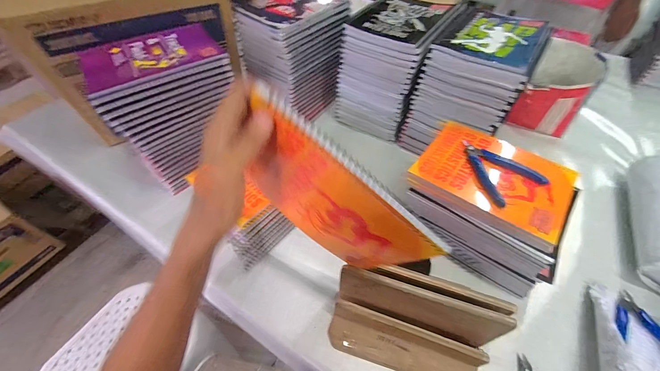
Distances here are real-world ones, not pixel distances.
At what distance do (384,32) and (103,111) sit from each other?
0.462 meters

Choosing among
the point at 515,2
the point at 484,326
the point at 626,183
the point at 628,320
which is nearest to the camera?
the point at 484,326

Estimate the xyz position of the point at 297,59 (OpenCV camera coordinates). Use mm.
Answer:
(-64, -250, 551)

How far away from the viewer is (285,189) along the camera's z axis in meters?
0.290

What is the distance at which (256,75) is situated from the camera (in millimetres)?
658

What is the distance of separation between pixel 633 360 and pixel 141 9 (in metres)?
0.899

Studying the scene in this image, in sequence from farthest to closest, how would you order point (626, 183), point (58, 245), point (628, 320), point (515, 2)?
point (58, 245) > point (515, 2) > point (626, 183) > point (628, 320)

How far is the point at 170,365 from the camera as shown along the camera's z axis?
0.910 ft

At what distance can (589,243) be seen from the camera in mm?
509

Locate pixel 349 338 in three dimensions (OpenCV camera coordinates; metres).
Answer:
(0.027, 0.214, 0.389)

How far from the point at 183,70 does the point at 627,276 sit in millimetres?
760

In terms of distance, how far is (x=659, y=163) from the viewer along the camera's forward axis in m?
0.486

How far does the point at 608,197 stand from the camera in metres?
0.538

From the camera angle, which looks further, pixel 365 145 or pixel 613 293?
pixel 365 145

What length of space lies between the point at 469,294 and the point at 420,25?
18.00 inches

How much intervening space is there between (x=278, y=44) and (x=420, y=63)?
257 millimetres

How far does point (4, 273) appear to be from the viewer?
104.0 cm

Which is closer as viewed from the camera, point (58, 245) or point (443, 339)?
point (443, 339)

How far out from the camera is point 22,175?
118.5cm

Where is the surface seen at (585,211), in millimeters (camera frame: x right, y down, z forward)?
(499, 51, 544)

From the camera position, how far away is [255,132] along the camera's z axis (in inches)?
8.49

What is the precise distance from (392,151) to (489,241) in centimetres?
30.8
